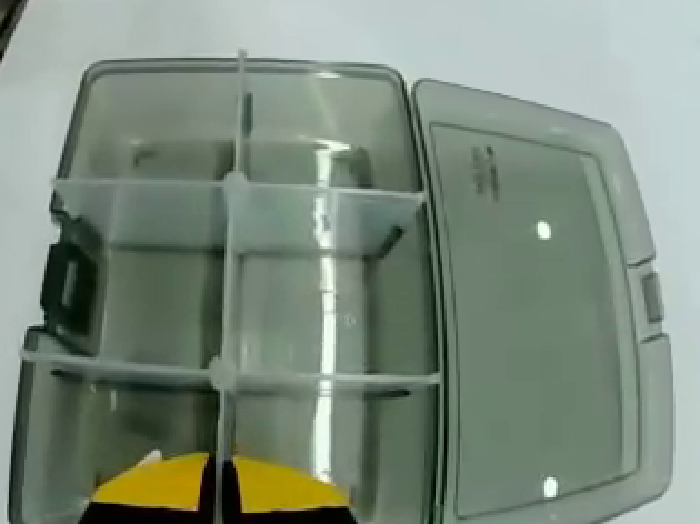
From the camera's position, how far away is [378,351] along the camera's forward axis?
0.168 metres

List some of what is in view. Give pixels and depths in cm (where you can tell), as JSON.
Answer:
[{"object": "thin clear divider", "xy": [218, 420]}, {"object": "plastic box", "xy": [174, 74], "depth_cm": 14.6}, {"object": "dark latch", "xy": [67, 285], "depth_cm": 12.2}]

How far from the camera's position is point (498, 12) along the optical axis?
25.8 centimetres

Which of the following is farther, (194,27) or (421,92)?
(194,27)

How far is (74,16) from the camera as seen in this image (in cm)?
20.2

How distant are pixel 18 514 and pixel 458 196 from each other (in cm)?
17.3

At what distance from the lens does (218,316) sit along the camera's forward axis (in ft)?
0.537

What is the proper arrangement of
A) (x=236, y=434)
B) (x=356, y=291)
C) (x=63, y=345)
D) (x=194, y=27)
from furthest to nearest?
(x=194, y=27) → (x=356, y=291) → (x=236, y=434) → (x=63, y=345)

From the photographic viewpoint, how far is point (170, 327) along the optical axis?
15.9cm

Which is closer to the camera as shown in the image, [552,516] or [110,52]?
[552,516]

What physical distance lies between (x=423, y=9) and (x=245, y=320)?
0.661ft

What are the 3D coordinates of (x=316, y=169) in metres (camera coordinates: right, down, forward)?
(-0.013, -0.037, 0.189)

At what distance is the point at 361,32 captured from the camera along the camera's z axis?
0.227 metres

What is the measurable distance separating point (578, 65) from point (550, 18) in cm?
4.1

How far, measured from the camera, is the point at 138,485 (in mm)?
83

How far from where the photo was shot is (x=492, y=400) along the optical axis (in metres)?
0.148

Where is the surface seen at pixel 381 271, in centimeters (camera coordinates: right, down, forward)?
(1.2, 0.4, 17.5)

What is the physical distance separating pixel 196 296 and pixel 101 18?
0.552 feet
